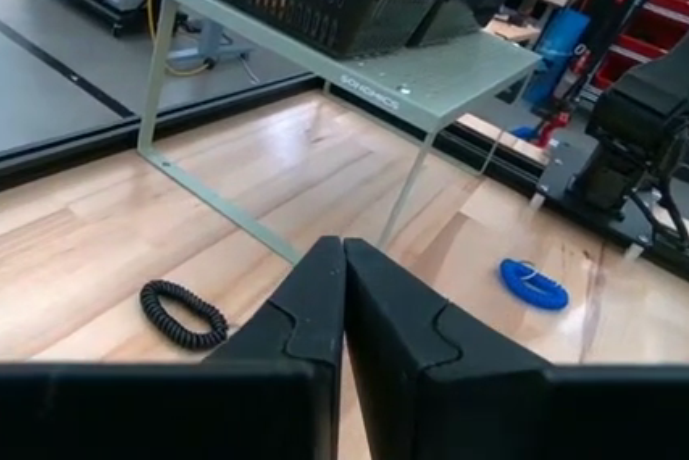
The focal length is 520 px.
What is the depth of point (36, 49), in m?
2.467
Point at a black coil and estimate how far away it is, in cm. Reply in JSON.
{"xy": [197, 341], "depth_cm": 29.8}
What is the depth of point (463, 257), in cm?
45.9
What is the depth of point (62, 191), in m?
0.385
